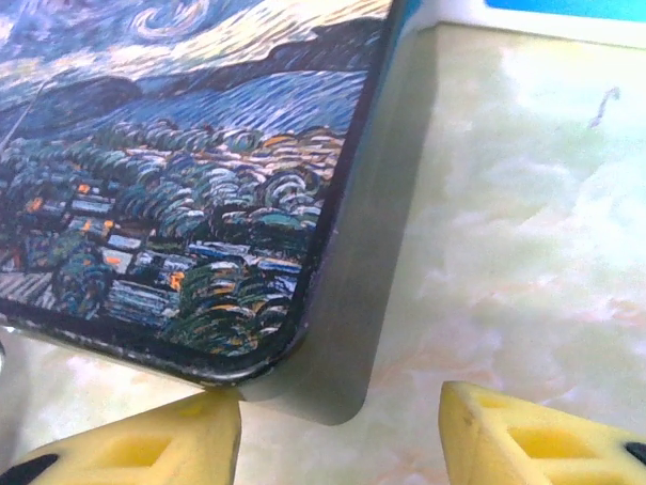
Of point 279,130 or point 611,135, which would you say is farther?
point 611,135

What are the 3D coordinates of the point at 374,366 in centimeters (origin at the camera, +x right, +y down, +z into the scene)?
(1.8, 4.5, 14.9)

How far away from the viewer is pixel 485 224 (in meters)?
0.165

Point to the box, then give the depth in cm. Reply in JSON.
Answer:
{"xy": [178, 177], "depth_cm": 9.5}

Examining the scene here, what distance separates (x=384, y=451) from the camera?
5.31 inches

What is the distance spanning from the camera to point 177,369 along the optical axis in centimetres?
7.4

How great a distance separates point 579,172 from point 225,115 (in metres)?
0.144

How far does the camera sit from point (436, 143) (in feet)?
0.625

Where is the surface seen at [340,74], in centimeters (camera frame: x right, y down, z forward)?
(0.4, -4.0, 9.9)

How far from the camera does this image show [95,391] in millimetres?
171

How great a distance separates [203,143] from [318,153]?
0.096 ft

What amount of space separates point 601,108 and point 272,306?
18.2 cm

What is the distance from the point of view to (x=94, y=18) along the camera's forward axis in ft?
0.460

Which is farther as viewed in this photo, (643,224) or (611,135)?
(611,135)

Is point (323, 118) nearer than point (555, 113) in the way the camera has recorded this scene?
Yes

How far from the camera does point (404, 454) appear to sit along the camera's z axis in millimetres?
133

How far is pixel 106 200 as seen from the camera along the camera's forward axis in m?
0.097

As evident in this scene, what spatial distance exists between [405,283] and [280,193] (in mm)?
89
